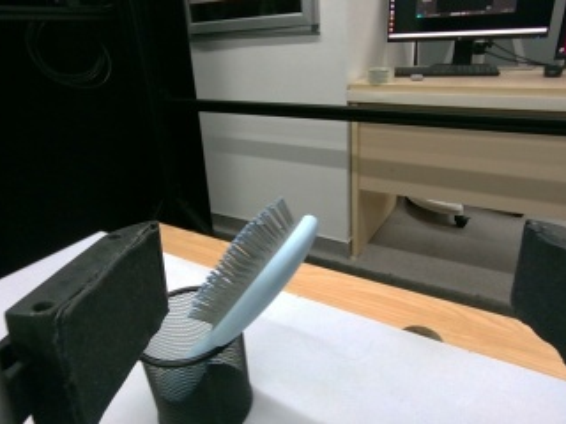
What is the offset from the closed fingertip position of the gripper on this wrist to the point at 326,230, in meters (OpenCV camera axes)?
(0.175, 0.074, 1.551)

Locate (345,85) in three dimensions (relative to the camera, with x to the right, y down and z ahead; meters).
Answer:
(0.225, -0.450, 1.355)

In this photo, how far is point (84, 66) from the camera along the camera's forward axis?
1.39 m

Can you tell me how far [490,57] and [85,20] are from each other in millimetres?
1601

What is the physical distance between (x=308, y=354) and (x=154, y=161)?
1339 mm

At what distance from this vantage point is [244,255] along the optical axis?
0.760 ft

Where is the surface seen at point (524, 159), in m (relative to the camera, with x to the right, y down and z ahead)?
(0.766, -0.166, 1.170)

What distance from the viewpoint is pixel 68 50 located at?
134.3 centimetres

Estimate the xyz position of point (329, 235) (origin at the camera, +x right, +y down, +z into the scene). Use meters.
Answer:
(0.206, 0.104, 1.663)

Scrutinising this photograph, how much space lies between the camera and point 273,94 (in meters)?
1.52

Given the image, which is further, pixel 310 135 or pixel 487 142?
pixel 310 135

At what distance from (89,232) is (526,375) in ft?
5.05

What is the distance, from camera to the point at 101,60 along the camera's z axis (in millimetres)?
1423

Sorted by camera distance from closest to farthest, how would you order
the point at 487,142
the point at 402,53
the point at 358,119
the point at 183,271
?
the point at 183,271
the point at 358,119
the point at 487,142
the point at 402,53

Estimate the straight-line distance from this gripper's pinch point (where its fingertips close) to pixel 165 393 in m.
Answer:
0.24

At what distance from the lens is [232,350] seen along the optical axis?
290 millimetres

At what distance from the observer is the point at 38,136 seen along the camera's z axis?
1326 mm

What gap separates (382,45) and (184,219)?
1119mm

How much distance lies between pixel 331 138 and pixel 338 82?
0.21 metres

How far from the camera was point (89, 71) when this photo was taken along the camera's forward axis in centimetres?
140.9

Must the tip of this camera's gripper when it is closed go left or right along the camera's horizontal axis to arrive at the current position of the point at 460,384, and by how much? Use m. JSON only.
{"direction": "right", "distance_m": 0.147}

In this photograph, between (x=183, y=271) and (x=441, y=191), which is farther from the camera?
(x=441, y=191)

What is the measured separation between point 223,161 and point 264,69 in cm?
49.3

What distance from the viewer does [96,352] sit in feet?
0.23

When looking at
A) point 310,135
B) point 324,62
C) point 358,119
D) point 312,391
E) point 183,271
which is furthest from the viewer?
point 310,135

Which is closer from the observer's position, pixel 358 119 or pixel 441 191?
pixel 358 119

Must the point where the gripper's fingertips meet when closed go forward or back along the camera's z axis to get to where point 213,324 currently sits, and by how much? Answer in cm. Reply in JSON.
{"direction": "forward", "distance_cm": 14.5}
